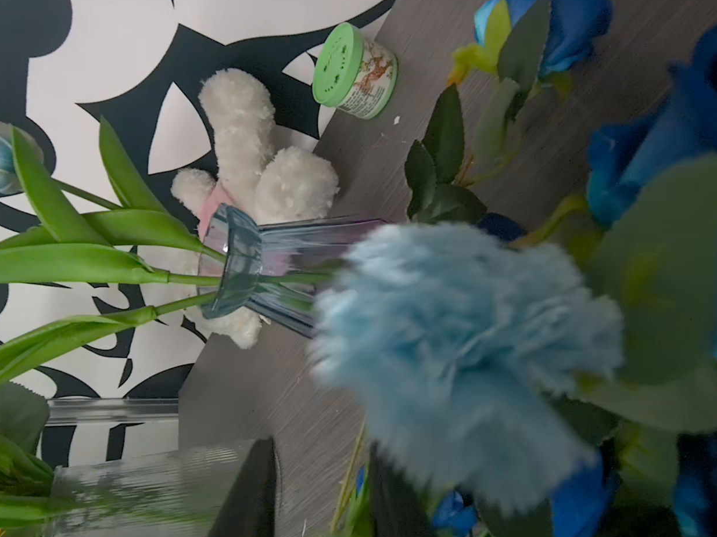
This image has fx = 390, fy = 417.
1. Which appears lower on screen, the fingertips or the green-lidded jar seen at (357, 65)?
the fingertips
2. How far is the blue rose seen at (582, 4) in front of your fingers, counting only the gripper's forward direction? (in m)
0.137 meters
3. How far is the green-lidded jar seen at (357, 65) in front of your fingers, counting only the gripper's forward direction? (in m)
0.296 meters
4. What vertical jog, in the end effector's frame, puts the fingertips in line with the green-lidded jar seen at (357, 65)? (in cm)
up 6.2 centimeters
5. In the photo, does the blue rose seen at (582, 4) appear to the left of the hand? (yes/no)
no
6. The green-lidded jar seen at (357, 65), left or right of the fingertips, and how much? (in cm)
right 1.3 centimeters
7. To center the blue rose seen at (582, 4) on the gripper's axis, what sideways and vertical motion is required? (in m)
right 0.107 meters; up 0.097 meters
